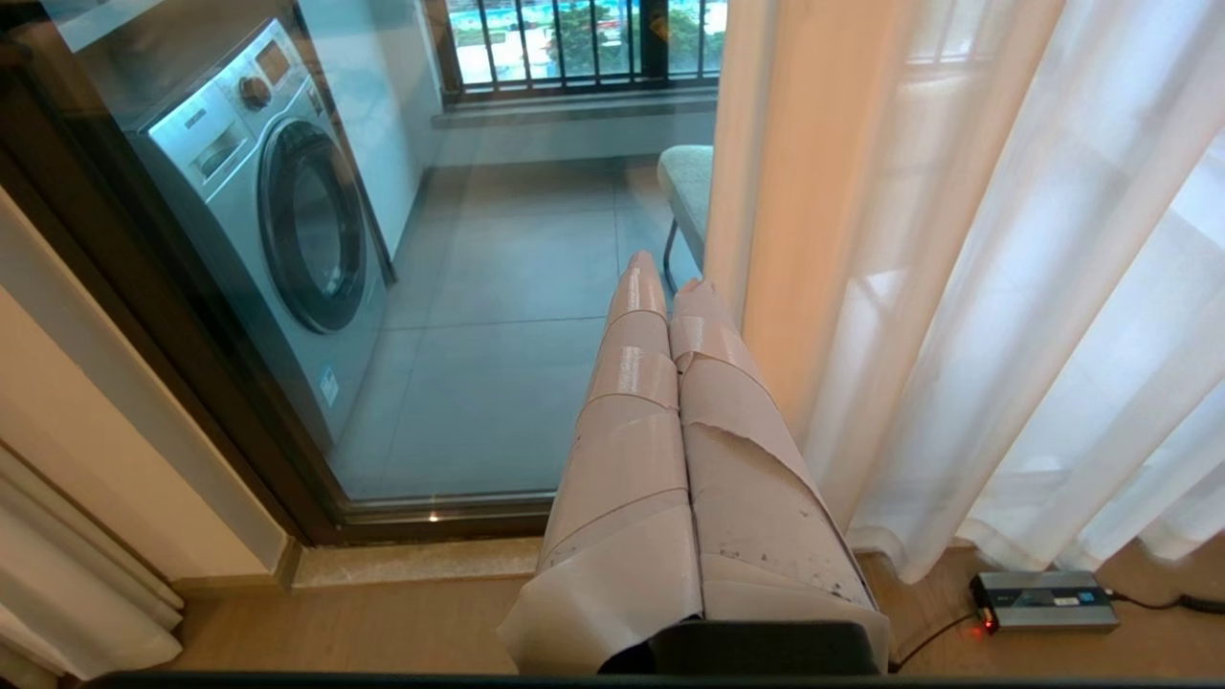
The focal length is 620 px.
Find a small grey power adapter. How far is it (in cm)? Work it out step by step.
Position in the image: (1043, 602)
Opposite edges: (1042, 571), (1045, 627)
Size in pixels = √((1045 − 1042)² + (627 − 571)²) = 56 px
Physical size ≈ 10.3 cm
Distance from the camera = focal length × physical size ÷ size in pixels = 620 × 10.3 ÷ 56 = 114.0 cm
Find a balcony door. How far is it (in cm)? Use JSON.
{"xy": [498, 316], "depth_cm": 94.4}
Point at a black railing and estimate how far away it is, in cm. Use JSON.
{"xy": [575, 42], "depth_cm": 65.9}
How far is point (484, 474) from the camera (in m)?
1.25
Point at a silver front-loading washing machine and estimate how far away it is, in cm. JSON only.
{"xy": [278, 211], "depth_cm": 81.2}
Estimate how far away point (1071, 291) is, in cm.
71.5
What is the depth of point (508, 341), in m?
0.98
